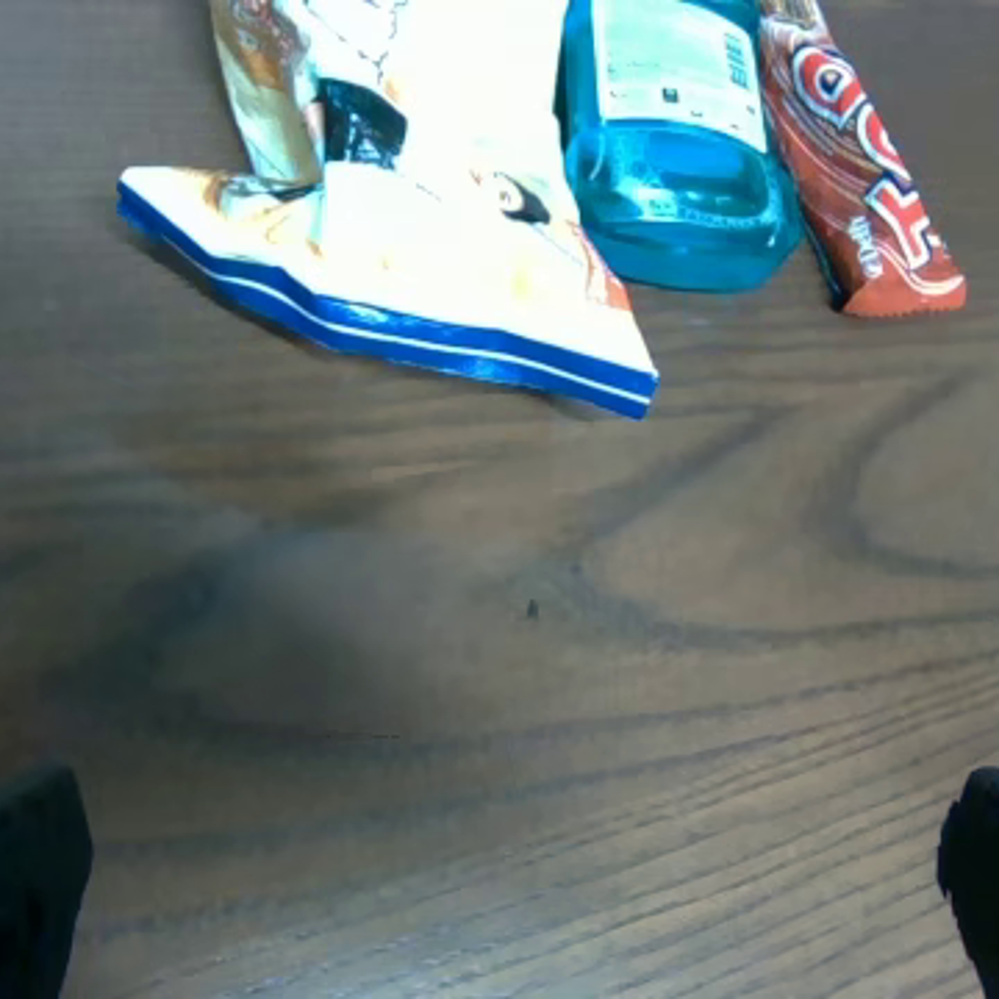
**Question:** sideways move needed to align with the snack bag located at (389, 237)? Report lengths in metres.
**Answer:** Should be 0.03 m to the left.

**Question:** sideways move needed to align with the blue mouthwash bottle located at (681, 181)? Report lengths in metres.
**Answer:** Should be 0.05 m to the right.

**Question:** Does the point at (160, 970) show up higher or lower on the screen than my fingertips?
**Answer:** The point at (160, 970) is lower in the image.

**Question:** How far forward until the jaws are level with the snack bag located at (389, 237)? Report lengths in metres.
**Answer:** 0.16 m more.

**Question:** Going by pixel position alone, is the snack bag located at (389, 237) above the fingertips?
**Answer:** Yes.

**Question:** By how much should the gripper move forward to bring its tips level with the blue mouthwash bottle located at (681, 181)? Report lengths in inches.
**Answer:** 8 in from the fingertips.

